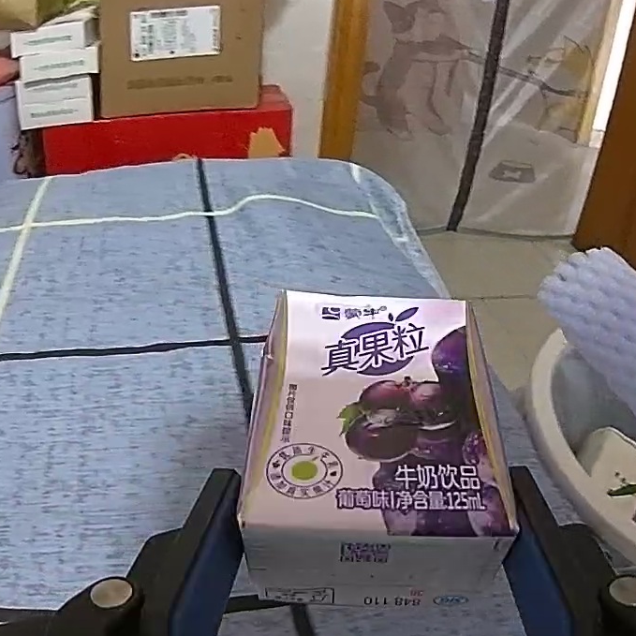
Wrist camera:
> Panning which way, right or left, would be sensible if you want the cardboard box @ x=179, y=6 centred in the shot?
Left.
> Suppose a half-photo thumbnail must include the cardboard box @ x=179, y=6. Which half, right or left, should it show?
Left.
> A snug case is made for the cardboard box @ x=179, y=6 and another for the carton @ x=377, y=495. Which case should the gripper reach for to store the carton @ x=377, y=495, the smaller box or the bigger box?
The smaller box.
